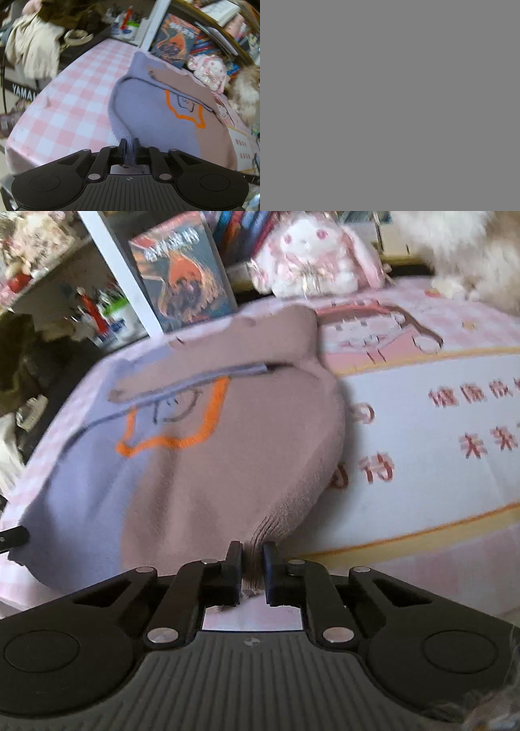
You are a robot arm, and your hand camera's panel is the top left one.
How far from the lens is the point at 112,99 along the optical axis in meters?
0.235

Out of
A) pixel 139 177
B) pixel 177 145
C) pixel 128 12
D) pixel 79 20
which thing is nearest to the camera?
pixel 139 177

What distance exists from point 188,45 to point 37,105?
60.2 cm

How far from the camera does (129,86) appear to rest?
28.8cm

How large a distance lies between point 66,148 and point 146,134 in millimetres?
136

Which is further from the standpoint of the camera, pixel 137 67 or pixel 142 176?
pixel 137 67

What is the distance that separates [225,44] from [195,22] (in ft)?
0.653

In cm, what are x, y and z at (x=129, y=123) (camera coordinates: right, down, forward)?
(-0.1, 2.0, 22.0)

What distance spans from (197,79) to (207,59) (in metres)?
0.124

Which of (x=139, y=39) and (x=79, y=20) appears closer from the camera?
(x=79, y=20)

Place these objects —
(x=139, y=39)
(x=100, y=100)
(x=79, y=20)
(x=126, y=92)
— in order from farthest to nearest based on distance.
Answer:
(x=139, y=39)
(x=79, y=20)
(x=126, y=92)
(x=100, y=100)

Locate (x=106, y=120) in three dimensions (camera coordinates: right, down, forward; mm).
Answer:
(-42, 15, 214)

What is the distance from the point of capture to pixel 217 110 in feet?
1.204

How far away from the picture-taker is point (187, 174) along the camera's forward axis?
0.058 meters

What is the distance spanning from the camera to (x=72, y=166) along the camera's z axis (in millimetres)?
66

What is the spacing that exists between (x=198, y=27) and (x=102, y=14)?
503mm

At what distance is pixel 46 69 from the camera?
0.311 meters

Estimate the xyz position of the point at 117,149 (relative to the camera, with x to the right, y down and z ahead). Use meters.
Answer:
(-0.011, 0.034, 0.106)

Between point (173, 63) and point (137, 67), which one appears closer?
point (137, 67)

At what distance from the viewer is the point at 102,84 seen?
270 millimetres

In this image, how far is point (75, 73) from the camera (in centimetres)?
26.8

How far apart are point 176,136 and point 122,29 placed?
0.582 meters

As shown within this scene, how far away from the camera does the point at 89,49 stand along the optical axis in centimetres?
37.6
